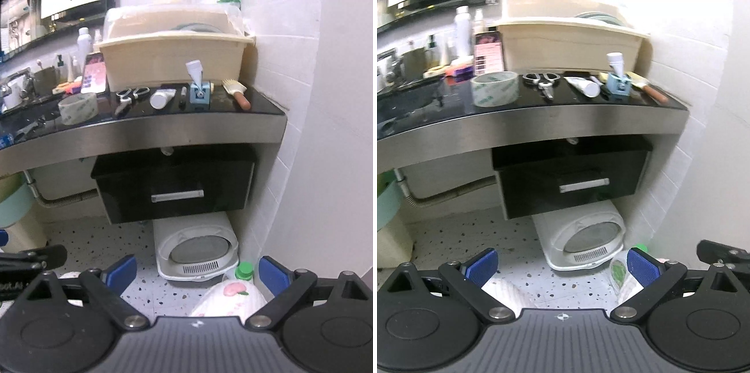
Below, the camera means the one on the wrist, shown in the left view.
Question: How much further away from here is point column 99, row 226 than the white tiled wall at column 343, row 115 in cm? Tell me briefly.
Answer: Point column 99, row 226 sits 87.7 centimeters further back.

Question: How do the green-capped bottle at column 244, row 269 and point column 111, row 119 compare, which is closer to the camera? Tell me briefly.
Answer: Should be point column 111, row 119.

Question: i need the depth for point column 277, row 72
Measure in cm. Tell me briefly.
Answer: Close to 42.8 centimeters.

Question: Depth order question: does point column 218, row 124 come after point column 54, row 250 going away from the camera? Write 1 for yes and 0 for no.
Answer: 1

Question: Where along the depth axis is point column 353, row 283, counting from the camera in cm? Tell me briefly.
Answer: 6.6 centimeters or so.

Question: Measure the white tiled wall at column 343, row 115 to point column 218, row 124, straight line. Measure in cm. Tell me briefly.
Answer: Somewhere around 24.7 centimeters.

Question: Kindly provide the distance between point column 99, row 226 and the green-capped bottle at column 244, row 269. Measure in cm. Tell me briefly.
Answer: My estimate is 84.4 centimeters.

